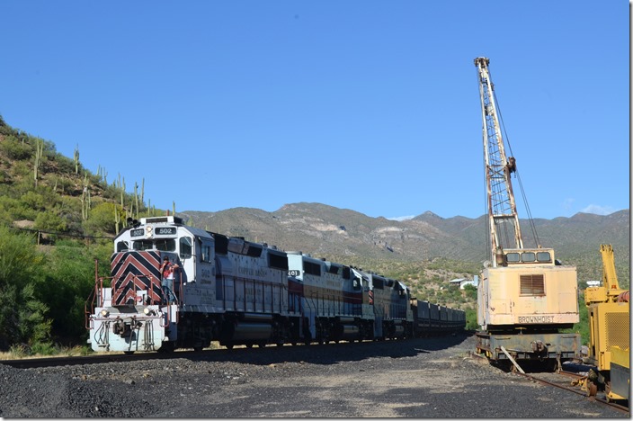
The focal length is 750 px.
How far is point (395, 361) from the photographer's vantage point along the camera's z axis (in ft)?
80.3

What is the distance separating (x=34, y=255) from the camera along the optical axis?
33.8m

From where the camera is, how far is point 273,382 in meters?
16.9

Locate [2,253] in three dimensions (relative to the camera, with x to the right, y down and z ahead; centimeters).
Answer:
(-1254, 170, 3006)

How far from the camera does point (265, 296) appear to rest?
27281 mm

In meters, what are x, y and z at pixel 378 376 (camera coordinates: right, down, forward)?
(1.53, 4.11, 18.69)

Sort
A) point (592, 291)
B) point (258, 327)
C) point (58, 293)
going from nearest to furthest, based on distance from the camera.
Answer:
point (592, 291)
point (258, 327)
point (58, 293)

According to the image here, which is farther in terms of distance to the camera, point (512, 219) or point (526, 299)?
point (512, 219)

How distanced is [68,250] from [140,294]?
78.1 ft

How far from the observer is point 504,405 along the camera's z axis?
40.2ft

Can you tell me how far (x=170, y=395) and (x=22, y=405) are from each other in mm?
3400

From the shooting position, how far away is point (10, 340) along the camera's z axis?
27.9 meters

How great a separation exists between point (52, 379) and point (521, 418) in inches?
295

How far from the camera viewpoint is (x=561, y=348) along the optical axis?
19.1 meters

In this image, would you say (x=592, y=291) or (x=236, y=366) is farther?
(x=236, y=366)

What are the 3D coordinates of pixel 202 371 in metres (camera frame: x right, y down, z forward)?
(-2.72, 3.83, 18.00)

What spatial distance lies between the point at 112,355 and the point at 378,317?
907 inches

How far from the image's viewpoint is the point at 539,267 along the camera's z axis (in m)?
19.9

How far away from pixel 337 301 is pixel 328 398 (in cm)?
2268

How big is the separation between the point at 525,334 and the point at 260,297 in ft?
33.3

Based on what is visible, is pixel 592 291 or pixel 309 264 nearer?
pixel 592 291

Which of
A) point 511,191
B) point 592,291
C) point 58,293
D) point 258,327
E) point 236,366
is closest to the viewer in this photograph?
point 592,291

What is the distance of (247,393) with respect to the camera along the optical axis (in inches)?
580
